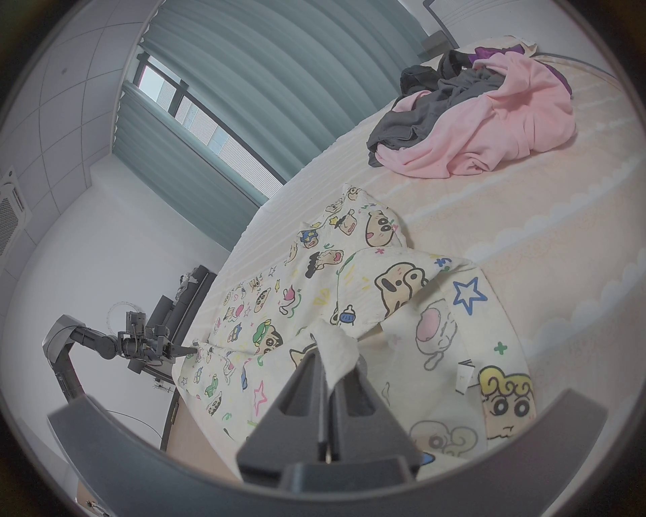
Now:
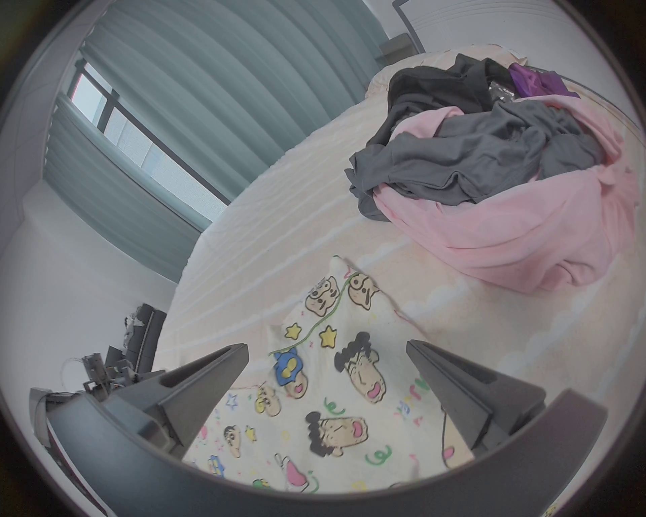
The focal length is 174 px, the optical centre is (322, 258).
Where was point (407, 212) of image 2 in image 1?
[386, 154]
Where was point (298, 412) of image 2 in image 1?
[307, 255]
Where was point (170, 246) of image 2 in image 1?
[230, 218]
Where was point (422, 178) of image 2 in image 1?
[397, 135]
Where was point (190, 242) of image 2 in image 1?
[247, 216]
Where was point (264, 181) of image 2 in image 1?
[316, 161]
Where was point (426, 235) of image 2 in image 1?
[392, 162]
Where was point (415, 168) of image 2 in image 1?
[393, 130]
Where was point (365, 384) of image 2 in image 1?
[347, 227]
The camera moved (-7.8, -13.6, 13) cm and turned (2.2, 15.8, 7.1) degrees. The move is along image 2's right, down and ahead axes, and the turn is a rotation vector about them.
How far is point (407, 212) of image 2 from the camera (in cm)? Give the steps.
Match in image 1: (386, 154)
Lens distortion: too large to triangulate
Depth ≈ 17.3 cm
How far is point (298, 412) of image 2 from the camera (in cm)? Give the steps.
Match in image 1: (307, 255)
Lens distortion: too large to triangulate
Depth ≈ 13.7 cm
